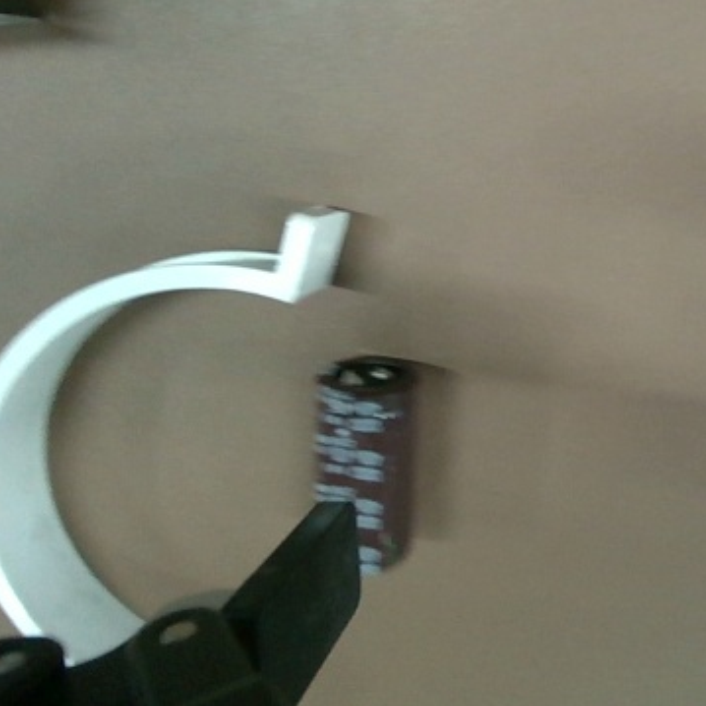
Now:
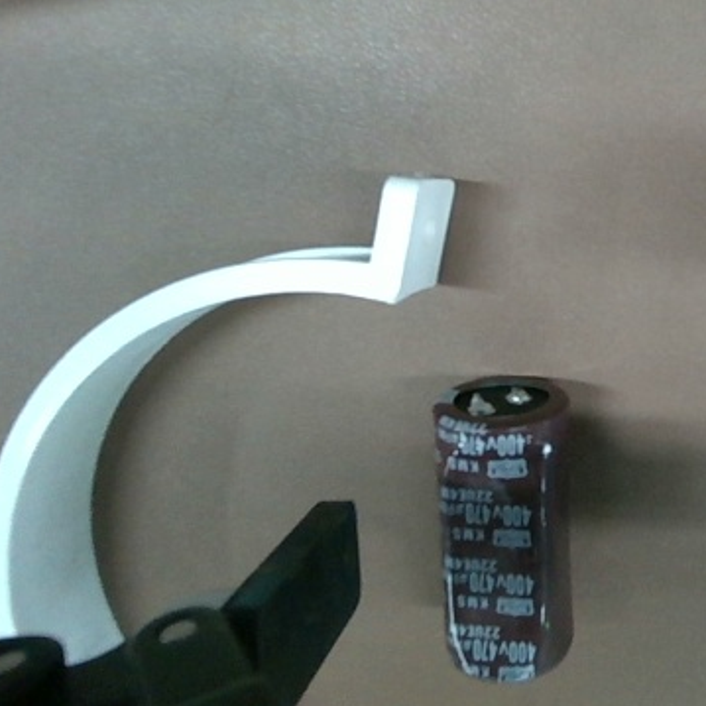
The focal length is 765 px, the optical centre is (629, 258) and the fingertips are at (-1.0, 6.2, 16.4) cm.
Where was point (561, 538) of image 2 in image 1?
[408, 476]
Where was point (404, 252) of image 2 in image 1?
[301, 267]
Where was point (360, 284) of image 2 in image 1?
[265, 287]
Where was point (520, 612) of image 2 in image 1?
[370, 526]
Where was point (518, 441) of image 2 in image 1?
[378, 407]
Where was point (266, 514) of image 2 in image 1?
[183, 443]
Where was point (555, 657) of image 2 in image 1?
[396, 561]
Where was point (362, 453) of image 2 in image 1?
[261, 403]
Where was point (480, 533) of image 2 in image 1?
[343, 469]
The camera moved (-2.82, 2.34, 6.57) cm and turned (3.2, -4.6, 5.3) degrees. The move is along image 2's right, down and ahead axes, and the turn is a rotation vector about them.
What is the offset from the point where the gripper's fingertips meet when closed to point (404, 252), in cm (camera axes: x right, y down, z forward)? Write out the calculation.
In image 1: (301, 267)
Lens distortion: small
With the camera's turn undone = (301, 267) rotated by (-3.2, 4.6, -5.3) degrees = (375, 336)
Parallax in y = 336 - 252 = 84 px
Pixels from centre = 336 - 258 = 78 px
Depth = (focal length · move down - pixels from centre · move ahead) / parallax = (765 · 2.34 - 78 · 6.57) / 84 = (1790.1 - 512.46) / 84 = 1277.64 / 84 = 15.2 cm
Right of the camera = (x - centre x) · depth / focal length = (404 - 629) · 15.2 / 765 = -4.5 cm
Down from the camera = (y - centre y) · depth / focal length = (252 - 258) · 15.2 / 765 = -0.1 cm
From the fingertips = (right, down, depth) - fingertips = (-4.5, -0.1, 15.2) - (-1.0, 6.2, 16.4) = (-3.5, -6.3, -1.2) cm
Between the fingers? no
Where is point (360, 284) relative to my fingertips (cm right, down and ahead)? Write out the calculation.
In image 1: (265, 287)
Lens distortion: small
With the camera's turn undone = (265, 287) rotated by (-3.2, 4.6, -5.3) degrees = (342, 358)
Parallax in y = 358 - 284 = 74 px
Pixels from centre = 358 - 258 = 100 px
Depth = (focal length · move down - pixels from centre · move ahead) / parallax = (765 · 2.34 - 100 · 6.57) / 74 = (1790.1 - 657) / 74 = 1133.1 / 74 = 15.3 cm
Right of the camera = (x - centre x) · depth / focal length = (360 - 629) · 15.3 / 765 = -5.4 cm
Down from the camera = (y - centre y) · depth / focal length = (284 - 258) · 15.3 / 765 = 0.5 cm
From the fingertips = (right, down, depth) - fingertips = (-5.4, 0.5, 15.3) - (-1.0, 6.2, 16.4) = (-4.4, -5.7, -1.1) cm
Between the fingers? no
